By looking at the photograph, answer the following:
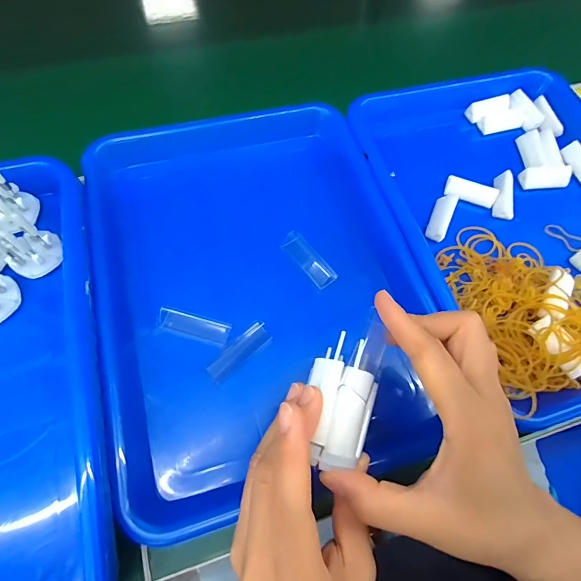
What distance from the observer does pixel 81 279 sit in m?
0.272

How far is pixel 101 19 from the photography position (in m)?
1.447

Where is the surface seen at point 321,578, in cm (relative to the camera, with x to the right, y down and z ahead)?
(1.3, 11.8, 15.3)

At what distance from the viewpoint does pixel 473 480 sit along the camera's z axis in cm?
17.2

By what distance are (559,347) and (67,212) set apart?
14.97 inches

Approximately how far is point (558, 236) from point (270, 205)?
0.267 metres

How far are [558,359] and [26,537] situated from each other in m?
0.359

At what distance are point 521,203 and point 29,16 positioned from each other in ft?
5.803

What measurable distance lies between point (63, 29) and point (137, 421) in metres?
1.786

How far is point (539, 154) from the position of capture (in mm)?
363

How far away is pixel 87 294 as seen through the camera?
0.269m

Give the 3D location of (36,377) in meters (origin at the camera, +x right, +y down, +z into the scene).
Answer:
(-0.171, 0.059, 0.251)

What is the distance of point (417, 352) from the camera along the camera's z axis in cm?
19.6

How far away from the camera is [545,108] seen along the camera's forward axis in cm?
38.5

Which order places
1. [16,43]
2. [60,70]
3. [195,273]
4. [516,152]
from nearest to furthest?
[195,273] < [516,152] < [16,43] < [60,70]

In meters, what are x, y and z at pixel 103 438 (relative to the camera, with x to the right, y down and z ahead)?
(-0.118, 0.094, 0.235)

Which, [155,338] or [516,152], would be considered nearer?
[155,338]

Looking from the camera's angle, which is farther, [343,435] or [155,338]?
[155,338]

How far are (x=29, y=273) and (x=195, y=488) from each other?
200 mm

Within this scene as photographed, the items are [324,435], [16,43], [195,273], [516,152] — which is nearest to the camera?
[324,435]

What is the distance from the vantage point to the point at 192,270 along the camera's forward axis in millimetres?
330

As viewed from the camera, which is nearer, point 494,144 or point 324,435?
point 324,435

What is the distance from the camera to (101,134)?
5.433ft
